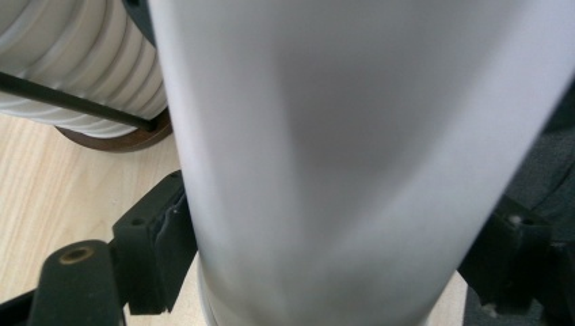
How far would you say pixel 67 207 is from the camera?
0.20m

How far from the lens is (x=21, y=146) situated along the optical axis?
201mm

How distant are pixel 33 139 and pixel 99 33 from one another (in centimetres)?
13.4

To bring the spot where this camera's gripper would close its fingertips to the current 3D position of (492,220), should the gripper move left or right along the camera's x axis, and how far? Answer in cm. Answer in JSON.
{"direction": "right", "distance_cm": 3.6}

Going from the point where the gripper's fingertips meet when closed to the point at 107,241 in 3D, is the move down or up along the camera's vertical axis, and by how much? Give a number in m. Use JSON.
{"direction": "down", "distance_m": 0.043}

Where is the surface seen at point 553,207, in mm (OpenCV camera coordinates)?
(243, 40, 267)

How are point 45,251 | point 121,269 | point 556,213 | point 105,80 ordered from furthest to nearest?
point 556,213 > point 45,251 > point 105,80 > point 121,269

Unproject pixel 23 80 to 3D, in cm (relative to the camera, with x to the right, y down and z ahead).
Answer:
(-9.1, -2.8, 10.0)

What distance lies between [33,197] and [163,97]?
116 millimetres

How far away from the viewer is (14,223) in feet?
0.64

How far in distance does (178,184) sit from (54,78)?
7.9 centimetres

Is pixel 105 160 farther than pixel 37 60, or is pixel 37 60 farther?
pixel 105 160

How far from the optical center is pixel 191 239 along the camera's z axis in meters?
0.08

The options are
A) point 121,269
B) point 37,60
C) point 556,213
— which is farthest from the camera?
point 556,213

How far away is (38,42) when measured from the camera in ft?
0.33

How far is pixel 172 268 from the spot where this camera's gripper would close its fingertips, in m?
0.06

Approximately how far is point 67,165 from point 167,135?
0.07 meters

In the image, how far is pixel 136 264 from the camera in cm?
6.1

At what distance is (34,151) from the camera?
0.20 meters

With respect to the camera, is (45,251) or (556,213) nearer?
(45,251)

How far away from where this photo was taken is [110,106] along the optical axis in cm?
14.8

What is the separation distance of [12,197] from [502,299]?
0.878 ft

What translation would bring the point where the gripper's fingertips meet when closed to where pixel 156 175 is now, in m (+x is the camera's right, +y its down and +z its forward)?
(-0.097, 0.001, 0.083)

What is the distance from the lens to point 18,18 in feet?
0.30

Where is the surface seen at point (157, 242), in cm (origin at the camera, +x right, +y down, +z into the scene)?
(-2.7, 1.7, 6.1)

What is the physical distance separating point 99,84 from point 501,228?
157mm

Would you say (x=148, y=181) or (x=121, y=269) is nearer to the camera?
(x=121, y=269)
